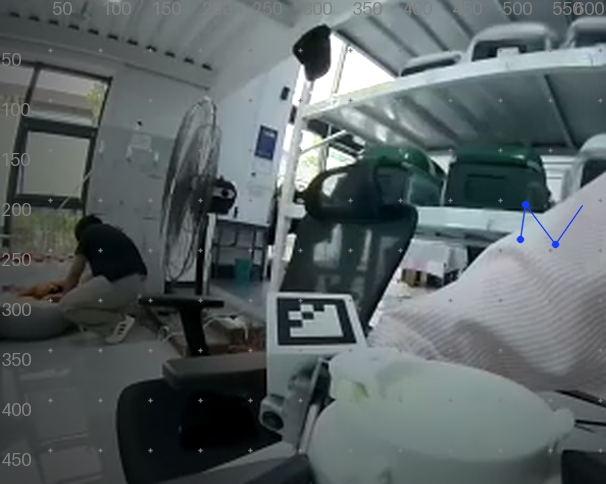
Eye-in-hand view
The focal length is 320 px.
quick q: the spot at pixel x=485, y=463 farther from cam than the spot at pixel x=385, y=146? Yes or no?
no
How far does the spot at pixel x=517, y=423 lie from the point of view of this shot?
6.0 cm
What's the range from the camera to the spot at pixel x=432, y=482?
5.2 cm
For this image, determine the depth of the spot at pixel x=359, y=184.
84.9 cm
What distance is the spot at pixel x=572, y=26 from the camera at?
65.4 cm
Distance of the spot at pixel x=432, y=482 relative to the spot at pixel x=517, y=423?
3.0 cm
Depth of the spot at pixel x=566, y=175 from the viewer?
61.8 cm
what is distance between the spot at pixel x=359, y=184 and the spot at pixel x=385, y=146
39.3 cm
